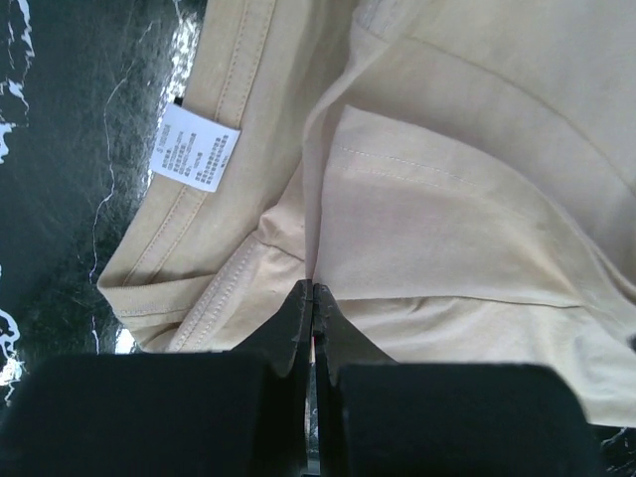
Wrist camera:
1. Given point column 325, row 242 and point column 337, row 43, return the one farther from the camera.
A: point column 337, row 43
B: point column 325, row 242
B
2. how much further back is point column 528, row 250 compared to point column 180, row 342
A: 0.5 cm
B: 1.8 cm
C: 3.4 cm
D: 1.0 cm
C
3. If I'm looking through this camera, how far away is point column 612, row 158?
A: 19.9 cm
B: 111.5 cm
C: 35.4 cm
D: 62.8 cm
A
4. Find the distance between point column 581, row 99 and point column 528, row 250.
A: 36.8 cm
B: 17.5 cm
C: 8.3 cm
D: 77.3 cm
C
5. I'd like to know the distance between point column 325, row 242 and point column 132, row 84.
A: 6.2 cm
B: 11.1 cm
B
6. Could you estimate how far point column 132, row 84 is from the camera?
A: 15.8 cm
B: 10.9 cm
A
